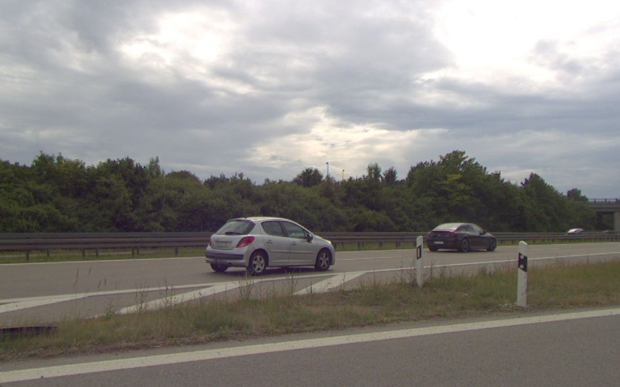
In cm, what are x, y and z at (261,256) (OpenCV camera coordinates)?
(-126, 155, 1410)

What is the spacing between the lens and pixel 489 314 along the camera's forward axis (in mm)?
8462

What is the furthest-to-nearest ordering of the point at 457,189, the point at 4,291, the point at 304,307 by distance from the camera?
the point at 457,189 > the point at 4,291 > the point at 304,307

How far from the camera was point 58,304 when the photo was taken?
7829 mm

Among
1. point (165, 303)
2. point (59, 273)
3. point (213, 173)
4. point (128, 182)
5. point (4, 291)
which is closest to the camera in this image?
point (165, 303)

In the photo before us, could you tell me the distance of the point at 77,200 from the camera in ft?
134

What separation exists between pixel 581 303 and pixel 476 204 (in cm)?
7528

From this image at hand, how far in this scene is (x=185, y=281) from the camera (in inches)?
443

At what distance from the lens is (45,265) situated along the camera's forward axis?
46.1 ft

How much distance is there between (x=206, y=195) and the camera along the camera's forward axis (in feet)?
153

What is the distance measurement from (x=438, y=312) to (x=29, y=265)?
10.9m

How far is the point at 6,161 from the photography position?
37.8 meters

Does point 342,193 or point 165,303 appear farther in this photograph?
point 342,193

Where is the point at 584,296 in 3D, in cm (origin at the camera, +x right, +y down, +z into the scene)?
(484, 179, 1059)

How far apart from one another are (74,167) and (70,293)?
1431 inches

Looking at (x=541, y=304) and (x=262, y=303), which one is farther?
(x=541, y=304)

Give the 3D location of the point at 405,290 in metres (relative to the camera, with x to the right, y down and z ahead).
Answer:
(1.73, 1.73, 10.50)

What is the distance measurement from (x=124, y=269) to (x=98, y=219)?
2638cm

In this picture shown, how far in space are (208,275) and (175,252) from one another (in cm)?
92

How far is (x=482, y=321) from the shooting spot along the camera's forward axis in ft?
26.1

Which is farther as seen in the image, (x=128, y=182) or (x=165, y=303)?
(x=128, y=182)

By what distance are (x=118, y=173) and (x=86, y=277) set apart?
32.4 m

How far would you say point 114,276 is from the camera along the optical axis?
1188cm
